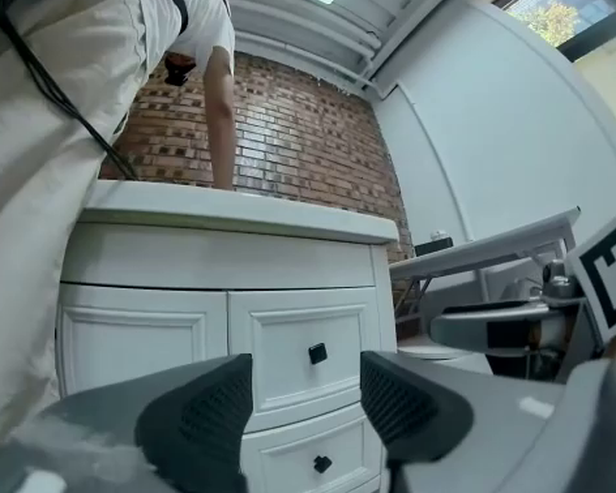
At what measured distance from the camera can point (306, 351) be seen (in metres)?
0.29

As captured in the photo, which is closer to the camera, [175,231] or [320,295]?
[175,231]

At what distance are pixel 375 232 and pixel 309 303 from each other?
0.19 meters

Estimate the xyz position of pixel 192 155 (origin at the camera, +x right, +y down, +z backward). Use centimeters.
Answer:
(-44.7, -35.9, -66.0)

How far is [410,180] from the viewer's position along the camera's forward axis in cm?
105.0

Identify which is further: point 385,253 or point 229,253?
point 385,253

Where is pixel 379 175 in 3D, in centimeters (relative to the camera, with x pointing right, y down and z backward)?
(41.7, -41.5, -108.9)

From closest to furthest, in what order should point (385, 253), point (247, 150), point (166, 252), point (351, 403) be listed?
point (166, 252) → point (351, 403) → point (385, 253) → point (247, 150)

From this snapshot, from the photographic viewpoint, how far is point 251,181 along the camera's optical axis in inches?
28.79

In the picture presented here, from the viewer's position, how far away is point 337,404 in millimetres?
281

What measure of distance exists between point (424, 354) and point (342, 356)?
1.438 ft

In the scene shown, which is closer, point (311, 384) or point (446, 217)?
point (311, 384)

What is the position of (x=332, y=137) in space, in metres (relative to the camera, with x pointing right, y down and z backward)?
(0.138, -0.602, -1.009)

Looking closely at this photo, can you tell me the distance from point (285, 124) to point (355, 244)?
0.82m

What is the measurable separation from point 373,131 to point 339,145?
410 mm

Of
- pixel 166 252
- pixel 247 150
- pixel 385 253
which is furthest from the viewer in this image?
pixel 247 150

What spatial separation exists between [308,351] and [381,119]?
1.50 metres

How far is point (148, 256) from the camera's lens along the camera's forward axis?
0.22 m

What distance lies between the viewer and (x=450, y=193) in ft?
2.83

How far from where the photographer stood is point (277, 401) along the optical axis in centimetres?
24.5

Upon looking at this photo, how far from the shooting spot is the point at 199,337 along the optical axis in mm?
222

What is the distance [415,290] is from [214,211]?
981 mm

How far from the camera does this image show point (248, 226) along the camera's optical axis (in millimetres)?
280
